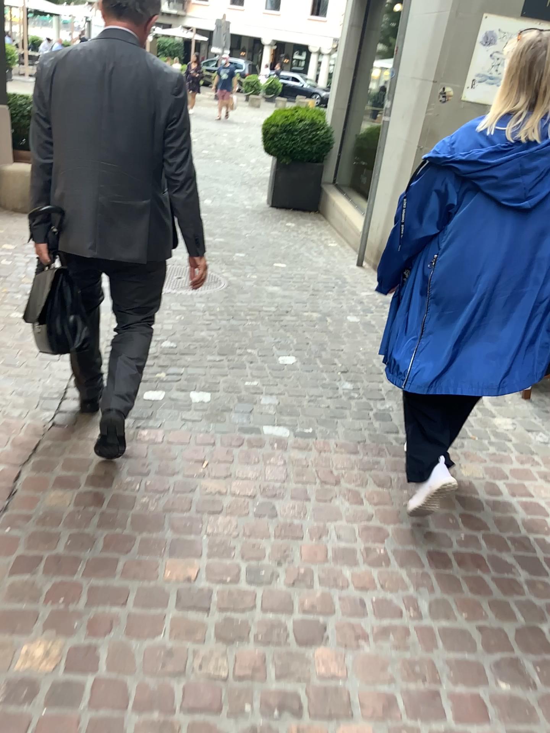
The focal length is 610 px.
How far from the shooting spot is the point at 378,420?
9.27ft

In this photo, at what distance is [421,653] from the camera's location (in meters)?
1.62

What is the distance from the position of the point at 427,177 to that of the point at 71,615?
5.29 ft

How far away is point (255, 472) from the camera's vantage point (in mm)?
2340

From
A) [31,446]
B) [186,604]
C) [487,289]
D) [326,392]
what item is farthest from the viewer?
[326,392]

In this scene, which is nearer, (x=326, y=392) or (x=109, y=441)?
(x=109, y=441)

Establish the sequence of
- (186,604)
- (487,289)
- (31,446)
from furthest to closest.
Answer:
(31,446), (487,289), (186,604)

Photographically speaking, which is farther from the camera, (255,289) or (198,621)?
(255,289)

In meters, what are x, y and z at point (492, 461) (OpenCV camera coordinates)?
(0.95, 0.44, 2.64)

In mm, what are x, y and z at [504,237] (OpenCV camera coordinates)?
(670, -352, 1775)

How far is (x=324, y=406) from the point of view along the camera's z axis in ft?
9.49

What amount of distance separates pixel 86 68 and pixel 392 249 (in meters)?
1.11

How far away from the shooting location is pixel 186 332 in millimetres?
3559

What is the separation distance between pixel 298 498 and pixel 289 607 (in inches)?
20.8

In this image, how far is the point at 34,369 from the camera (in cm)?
290

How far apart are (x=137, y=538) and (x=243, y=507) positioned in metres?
0.39

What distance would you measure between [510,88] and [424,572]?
58.0 inches

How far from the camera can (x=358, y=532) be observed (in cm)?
206

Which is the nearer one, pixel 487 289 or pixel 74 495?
pixel 487 289

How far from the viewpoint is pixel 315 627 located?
1.66 metres

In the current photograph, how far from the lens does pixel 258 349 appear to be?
3424 millimetres

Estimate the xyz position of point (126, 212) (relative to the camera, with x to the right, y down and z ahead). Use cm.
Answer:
(-49, -49, 204)

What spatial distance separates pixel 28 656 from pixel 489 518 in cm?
158
